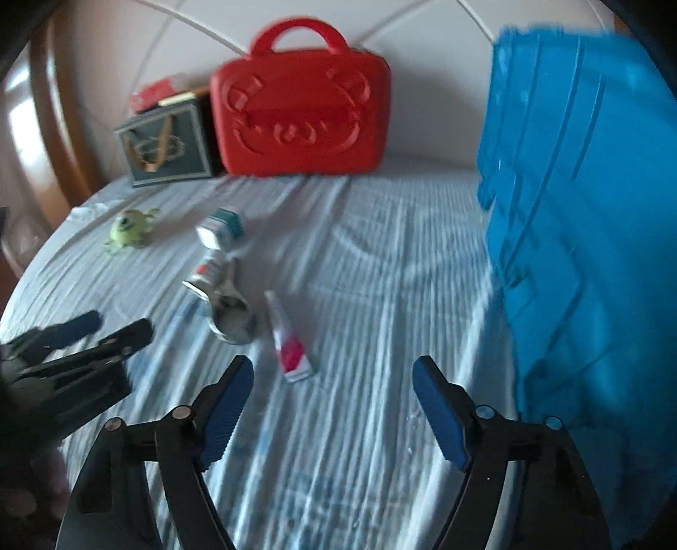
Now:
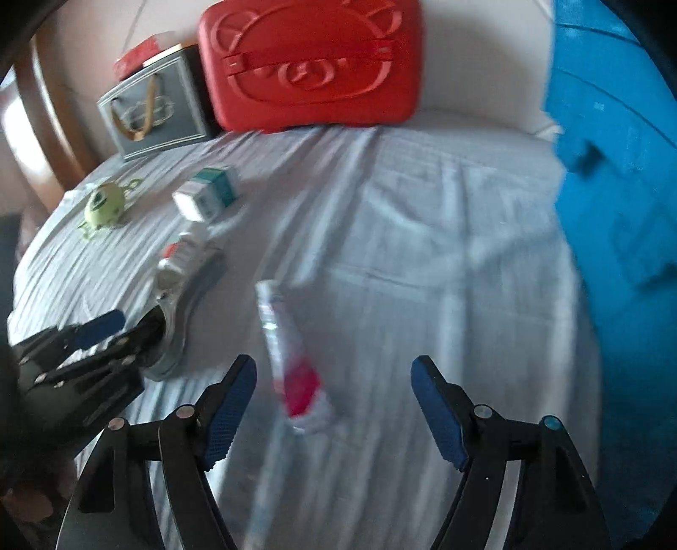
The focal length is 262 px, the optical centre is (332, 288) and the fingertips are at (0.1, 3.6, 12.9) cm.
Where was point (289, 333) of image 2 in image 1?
[285, 322]
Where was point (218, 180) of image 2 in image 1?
[231, 220]
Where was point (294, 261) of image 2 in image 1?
[287, 279]
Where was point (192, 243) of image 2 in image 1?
[216, 264]
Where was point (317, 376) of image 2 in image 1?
[302, 348]
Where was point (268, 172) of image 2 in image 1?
[266, 214]
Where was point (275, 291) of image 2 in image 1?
[276, 297]
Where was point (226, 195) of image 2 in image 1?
[236, 231]
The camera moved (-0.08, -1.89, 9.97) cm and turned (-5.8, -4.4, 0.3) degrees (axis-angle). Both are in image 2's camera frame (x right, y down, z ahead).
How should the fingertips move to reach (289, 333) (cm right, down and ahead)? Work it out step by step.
Match in image 1: (285, 322)
Lens distortion: small
Corrected for the turn = (285, 322) rotated by (5.8, 4.4, -0.3) degrees = (306, 295)
Disparity in y = 295 - 333 = -38 px
Pixels from centre = 295 - 288 = 7 px
Depth = (focal length * move down - pixels from centre * move ahead) / disparity = (262 * (-1.89) - 7 * 9.97) / (-38) = (-495.18 - 69.79) / (-38) = -564.97 / (-38) = 14.9 cm
Right of the camera = (x - centre x) * depth / focal length = (289 - 332) * 14.9 / 262 = -2.4 cm
Down from the camera = (y - centre y) * depth / focal length = (333 - 288) * 14.9 / 262 = 2.6 cm
From the fingertips = (right, down, depth) - fingertips = (-2.4, 2.6, 14.9) - (0.1, 3.6, 12.9) = (-2.5, -1.0, 2.0) cm
Between the fingers? no
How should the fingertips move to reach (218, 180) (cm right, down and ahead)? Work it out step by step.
Match in image 1: (231, 220)
Lens distortion: too large to triangulate
Estimated depth ~ 21.3 cm
Right of the camera ~ -10.8 cm
Down from the camera ~ -10.1 cm
From the fingertips = (right, down, depth) - fingertips = (-10.8, -10.1, 21.3) - (0.1, 3.6, 12.9) = (-10.9, -13.7, 8.4) cm
Between the fingers? no
